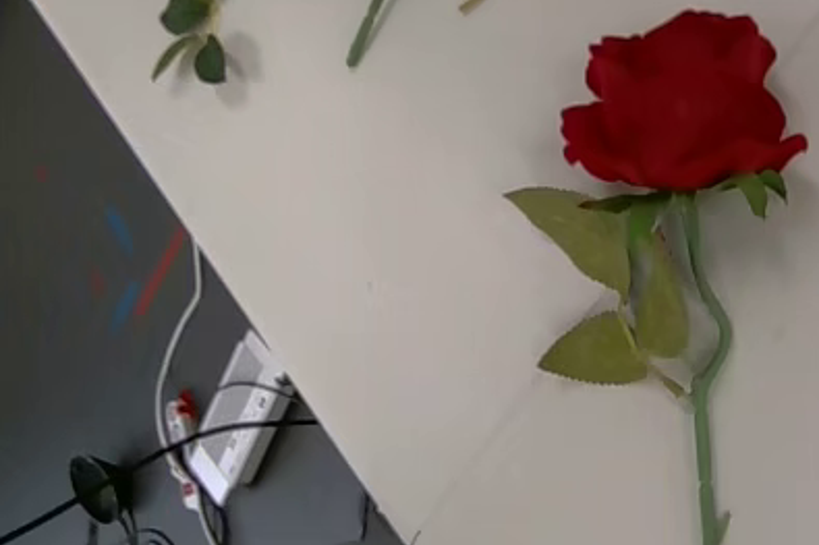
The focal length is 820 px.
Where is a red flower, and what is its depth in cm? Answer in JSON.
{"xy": [689, 102], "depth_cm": 27.6}
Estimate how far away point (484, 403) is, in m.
0.40
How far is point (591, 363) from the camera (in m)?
0.36
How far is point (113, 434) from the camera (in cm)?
194.1
